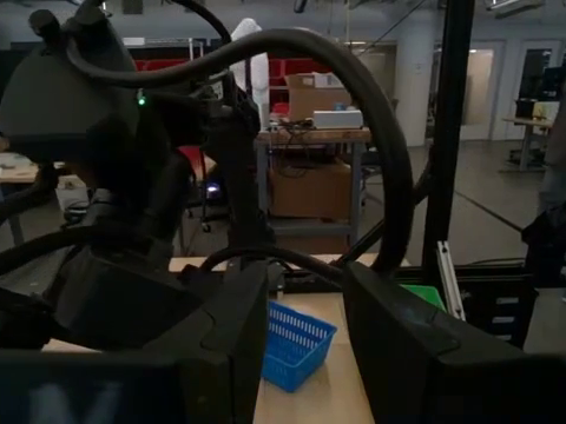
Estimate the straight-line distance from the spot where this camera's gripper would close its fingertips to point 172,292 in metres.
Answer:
0.10

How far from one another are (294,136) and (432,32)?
11.404 feet

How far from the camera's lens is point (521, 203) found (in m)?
4.11

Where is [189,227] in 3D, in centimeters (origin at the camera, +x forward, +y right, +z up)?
(347.2, -85.6, -14.5)

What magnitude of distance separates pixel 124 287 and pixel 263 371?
409 mm

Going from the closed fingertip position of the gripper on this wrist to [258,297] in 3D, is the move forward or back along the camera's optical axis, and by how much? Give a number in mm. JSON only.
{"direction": "back", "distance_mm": 28}

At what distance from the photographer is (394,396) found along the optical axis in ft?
0.25

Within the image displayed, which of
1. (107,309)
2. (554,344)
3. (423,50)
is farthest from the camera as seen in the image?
(423,50)

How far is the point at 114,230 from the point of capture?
0.711 ft

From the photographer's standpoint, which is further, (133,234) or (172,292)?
(133,234)

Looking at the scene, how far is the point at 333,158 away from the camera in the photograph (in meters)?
2.77

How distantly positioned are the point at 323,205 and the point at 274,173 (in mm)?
394

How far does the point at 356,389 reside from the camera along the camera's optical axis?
1.739 feet

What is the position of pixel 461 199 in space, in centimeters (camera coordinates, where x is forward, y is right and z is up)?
(427.3, 198.7, 13.8)

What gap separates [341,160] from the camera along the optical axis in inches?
108.34

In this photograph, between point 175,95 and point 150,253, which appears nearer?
point 150,253

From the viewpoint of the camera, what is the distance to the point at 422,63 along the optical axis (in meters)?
4.80

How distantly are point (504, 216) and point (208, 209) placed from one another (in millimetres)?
2844

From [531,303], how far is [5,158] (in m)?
3.13

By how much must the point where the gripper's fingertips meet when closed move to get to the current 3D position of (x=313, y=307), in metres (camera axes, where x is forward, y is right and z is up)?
(0.624, 0.049, -0.164)

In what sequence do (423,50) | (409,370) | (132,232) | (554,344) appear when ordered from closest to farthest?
(409,370) → (132,232) → (554,344) → (423,50)

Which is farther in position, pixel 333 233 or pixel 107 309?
pixel 333 233

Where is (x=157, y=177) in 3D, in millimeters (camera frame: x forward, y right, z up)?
(236, -78, 22)

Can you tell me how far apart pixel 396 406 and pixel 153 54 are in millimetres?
4774

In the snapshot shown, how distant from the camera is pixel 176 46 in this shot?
4.26 m

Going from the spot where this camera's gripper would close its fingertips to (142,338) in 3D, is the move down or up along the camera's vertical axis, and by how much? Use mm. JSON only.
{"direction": "down", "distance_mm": 42}

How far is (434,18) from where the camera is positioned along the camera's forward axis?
15.284ft
